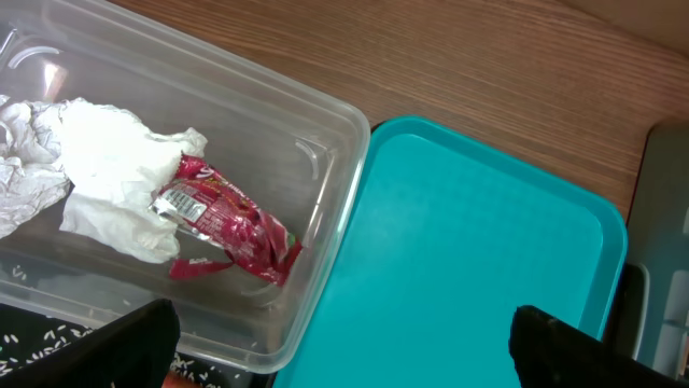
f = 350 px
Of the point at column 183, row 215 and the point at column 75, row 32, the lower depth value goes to the point at column 183, row 215.
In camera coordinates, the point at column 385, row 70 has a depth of 350 millimetres.
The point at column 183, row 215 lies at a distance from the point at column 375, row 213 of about 170 millimetres.
